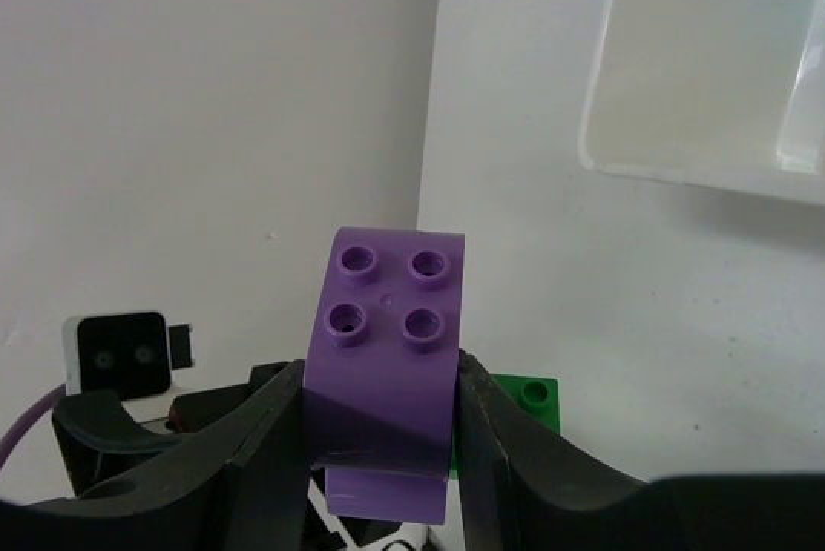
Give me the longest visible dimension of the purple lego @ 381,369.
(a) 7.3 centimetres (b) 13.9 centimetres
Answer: (a)
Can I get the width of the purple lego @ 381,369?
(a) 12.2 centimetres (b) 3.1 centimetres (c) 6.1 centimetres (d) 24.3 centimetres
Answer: (b)
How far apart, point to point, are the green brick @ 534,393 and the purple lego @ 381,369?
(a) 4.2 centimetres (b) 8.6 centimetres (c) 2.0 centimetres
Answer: (a)
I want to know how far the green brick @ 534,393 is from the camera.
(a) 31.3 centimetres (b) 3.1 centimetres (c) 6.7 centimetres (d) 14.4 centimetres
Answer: (d)
